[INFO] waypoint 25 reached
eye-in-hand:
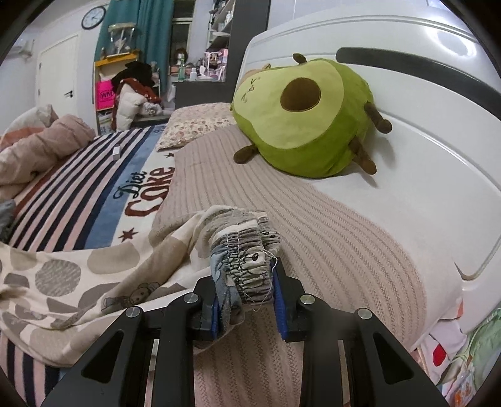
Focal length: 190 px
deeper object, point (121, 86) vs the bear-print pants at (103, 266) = Point (121, 86).
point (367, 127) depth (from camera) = 289mm.
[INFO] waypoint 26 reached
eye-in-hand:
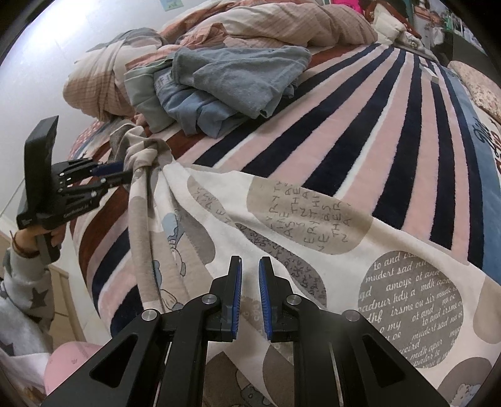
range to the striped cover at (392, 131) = 193mm.
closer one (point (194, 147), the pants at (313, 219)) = The pants at (313, 219).
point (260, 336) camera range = 110mm.
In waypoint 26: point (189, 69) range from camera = 217mm.
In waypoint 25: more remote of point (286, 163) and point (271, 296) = Point (286, 163).
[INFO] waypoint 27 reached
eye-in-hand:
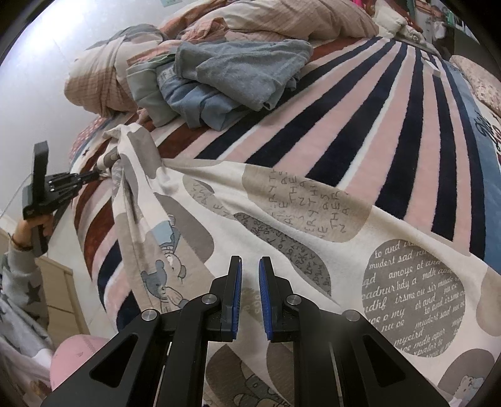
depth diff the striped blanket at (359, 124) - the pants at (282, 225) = 46mm.
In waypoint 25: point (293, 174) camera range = 354mm.
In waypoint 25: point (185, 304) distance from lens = 74mm.
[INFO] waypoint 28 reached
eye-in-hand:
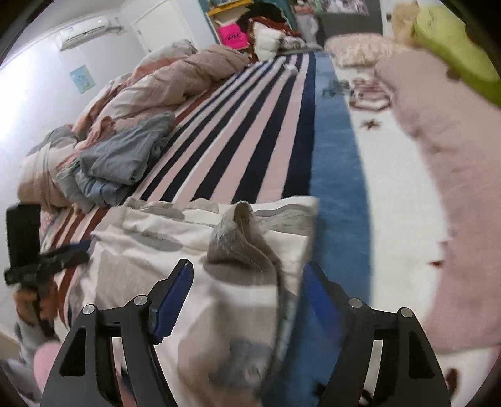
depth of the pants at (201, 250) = 161mm.
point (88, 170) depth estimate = 328mm.
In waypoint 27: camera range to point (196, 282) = 139mm.
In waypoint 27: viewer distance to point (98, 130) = 533mm.
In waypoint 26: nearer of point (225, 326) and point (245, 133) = Point (225, 326).
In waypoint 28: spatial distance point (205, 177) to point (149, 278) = 184mm.
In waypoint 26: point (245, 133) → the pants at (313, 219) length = 163mm.
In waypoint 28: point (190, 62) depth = 594mm.
